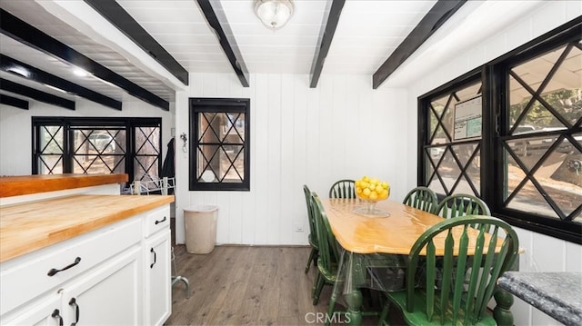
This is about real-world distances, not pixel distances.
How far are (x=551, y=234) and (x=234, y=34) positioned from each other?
8.83 ft

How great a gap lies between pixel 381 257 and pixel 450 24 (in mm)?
1721

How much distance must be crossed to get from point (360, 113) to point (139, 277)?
282cm

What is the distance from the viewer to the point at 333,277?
150cm

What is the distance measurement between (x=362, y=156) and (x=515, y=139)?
1.55 metres

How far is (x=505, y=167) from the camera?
6.01 feet

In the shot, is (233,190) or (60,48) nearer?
(60,48)

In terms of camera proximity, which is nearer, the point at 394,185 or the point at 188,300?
the point at 188,300

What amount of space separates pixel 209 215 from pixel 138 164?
2.69 meters

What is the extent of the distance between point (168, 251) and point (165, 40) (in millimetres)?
1889

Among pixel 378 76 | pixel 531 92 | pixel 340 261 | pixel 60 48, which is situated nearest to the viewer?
pixel 340 261

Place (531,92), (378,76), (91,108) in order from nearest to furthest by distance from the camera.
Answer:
1. (531,92)
2. (378,76)
3. (91,108)

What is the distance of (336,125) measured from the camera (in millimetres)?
3107

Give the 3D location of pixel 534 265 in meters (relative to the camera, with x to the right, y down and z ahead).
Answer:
(1.57, 0.66, 1.53)

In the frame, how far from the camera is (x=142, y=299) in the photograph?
130cm

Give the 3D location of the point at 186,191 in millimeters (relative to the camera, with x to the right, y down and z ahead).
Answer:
(-1353, 366, 3086)

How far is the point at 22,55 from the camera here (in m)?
2.46

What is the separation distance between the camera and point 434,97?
8.86 feet

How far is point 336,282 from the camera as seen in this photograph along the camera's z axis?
132 cm

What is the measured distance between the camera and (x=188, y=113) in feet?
10.2

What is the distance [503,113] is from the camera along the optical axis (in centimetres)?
184

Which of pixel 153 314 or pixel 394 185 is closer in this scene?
pixel 153 314

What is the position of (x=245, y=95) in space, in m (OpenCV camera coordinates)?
(-0.59, -0.87, 3.09)
